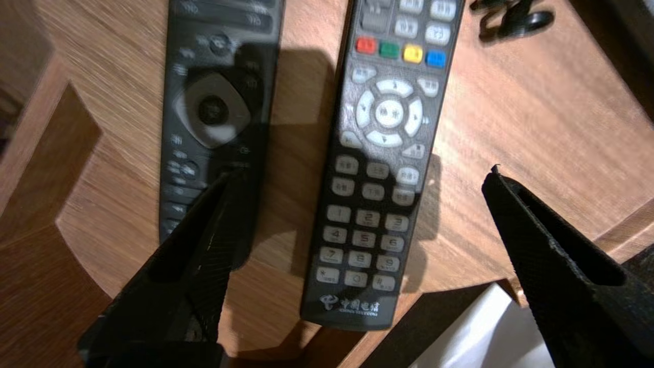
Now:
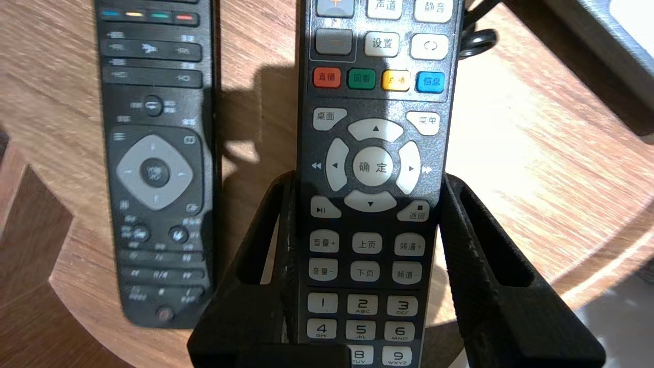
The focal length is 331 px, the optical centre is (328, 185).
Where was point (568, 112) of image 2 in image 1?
[601, 102]
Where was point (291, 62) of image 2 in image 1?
hidden
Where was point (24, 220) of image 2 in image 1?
[46, 155]
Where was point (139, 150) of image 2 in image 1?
[200, 86]
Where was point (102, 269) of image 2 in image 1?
[112, 215]
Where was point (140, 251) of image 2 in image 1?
[186, 188]
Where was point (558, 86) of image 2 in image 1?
[594, 77]
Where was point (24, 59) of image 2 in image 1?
out of view
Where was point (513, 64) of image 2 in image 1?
[558, 51]
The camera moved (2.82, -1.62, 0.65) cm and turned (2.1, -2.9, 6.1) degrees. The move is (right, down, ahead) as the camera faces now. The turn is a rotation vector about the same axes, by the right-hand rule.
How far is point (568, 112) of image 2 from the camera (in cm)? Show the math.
Match in image 1: (601, 102)
Lens distortion: small
Without the rotation = (601, 102) rotated by (-2.1, 2.9, -6.1) degrees = (617, 81)
Parallax in x = 617 - 568 = 49 px
Pixels from centre = 617 - 328 = 289 px
Depth = (focal length * move right - pixels from centre * move ahead) / parallax = (331 * 2.82 - 289 * 0.65) / 49 = (933.42 - 187.85) / 49 = 745.57 / 49 = 15.2 cm
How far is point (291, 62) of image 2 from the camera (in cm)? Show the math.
Match in image 1: hidden, so can't triangulate
Depth by eye ~ 14.9 cm
